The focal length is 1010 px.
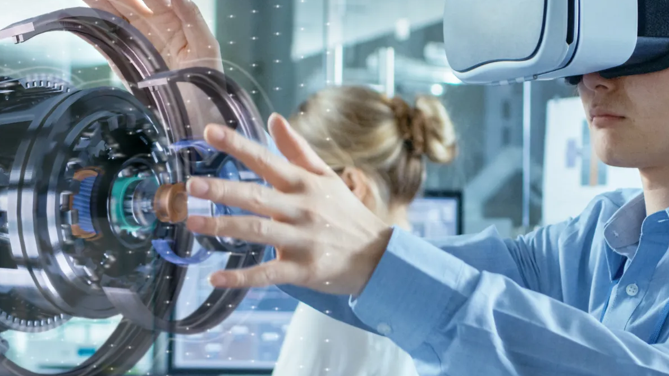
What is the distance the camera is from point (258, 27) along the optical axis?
931 mm

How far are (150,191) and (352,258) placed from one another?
8.0 inches

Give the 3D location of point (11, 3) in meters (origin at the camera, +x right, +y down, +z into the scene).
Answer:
(-0.27, -0.15, 0.89)

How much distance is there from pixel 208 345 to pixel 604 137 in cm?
39

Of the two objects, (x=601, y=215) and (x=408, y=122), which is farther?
(x=408, y=122)

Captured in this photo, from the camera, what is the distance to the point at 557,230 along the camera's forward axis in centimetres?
103

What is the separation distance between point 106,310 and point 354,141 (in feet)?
2.20

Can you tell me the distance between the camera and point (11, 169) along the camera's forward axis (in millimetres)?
737

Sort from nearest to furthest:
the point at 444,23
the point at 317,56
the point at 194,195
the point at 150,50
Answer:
the point at 194,195 < the point at 444,23 < the point at 150,50 < the point at 317,56

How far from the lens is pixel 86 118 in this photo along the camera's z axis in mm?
736

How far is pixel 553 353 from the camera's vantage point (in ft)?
1.87

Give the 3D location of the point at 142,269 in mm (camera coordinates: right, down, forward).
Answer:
(-142, 61, 767)

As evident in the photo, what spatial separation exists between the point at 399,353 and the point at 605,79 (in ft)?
2.49

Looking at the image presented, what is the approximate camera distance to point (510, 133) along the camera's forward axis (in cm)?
319

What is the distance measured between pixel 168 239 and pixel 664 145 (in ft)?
1.25

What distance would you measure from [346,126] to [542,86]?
6.07 ft

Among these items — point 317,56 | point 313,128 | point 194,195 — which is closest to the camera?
point 194,195

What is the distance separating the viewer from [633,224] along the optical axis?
0.90m

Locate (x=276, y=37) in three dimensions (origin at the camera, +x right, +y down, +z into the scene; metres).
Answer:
(-0.05, -0.14, 0.95)

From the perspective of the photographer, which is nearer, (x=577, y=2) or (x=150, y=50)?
(x=577, y=2)

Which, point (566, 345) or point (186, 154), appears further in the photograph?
point (186, 154)

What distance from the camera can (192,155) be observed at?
30.2 inches

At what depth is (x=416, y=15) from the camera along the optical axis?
3401mm
